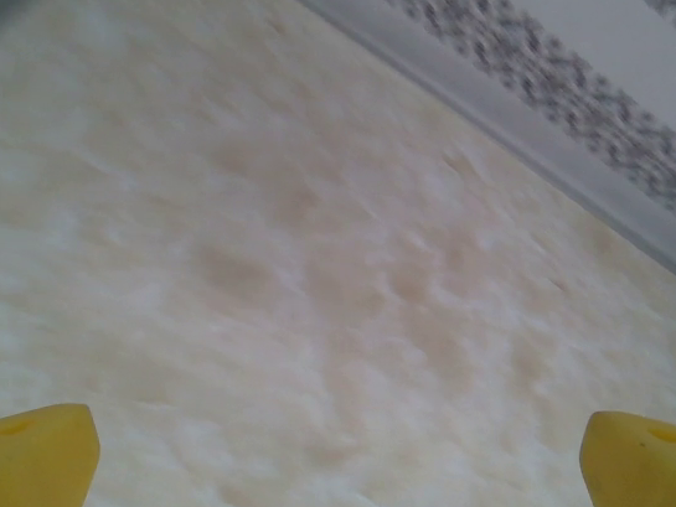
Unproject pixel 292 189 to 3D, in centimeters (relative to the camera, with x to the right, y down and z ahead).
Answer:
(-3.6, -5.1, 38.5)

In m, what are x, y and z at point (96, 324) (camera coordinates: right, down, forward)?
(-0.147, 0.043, 0.295)

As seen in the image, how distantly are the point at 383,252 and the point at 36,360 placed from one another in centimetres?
25.4

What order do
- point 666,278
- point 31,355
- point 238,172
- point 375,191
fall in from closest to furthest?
point 31,355, point 238,172, point 375,191, point 666,278

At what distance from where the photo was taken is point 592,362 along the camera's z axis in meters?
0.465

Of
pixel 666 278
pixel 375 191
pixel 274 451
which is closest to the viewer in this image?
pixel 274 451

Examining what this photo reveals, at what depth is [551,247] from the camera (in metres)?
0.493

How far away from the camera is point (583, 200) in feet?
1.783

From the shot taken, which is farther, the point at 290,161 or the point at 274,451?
the point at 290,161

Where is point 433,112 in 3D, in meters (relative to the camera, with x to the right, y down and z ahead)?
(0.095, -0.140, 0.484)

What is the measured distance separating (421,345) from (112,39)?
0.332 metres

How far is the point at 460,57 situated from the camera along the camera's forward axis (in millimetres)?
477

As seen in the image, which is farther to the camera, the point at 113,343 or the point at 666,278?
the point at 666,278

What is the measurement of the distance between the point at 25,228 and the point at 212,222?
0.115 metres

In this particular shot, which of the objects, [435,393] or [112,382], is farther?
[435,393]

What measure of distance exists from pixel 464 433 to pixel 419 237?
163 mm

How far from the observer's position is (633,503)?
0.080 meters

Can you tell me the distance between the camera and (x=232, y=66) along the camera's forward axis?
0.400 metres

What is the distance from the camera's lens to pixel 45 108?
1.062 ft

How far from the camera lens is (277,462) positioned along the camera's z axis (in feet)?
1.028

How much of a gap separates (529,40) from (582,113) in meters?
0.098

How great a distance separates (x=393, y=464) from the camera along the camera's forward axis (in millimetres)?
347
